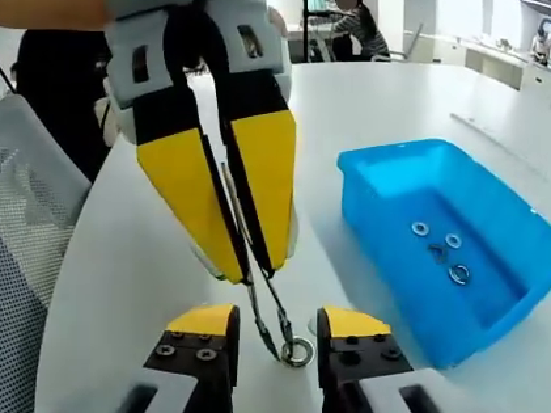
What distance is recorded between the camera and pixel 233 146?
85mm

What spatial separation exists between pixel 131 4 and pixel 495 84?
1053 millimetres

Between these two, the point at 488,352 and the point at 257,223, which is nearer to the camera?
the point at 257,223

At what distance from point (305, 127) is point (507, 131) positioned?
1.253ft

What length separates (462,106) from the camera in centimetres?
44.8

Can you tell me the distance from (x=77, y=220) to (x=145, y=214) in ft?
0.276

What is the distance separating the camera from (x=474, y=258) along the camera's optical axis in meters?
0.175

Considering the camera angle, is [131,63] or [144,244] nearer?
[131,63]

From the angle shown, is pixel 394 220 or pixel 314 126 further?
pixel 314 126

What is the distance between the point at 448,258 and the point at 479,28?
570.4 centimetres

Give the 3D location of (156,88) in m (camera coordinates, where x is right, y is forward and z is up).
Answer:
(-0.044, 0.087, 0.042)

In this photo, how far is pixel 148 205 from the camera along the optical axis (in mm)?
253

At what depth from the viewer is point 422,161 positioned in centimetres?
22.9

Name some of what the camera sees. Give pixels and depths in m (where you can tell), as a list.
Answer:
- blue container [397, 255]: 0.154 m
- tweezers [270, 307]
- washer [297, 353]: 0.142 m

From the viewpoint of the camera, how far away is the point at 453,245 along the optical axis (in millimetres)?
186

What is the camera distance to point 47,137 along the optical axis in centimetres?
23.5

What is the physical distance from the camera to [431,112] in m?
0.419

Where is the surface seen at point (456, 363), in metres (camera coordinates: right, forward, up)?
(0.106, 0.119, -0.096)
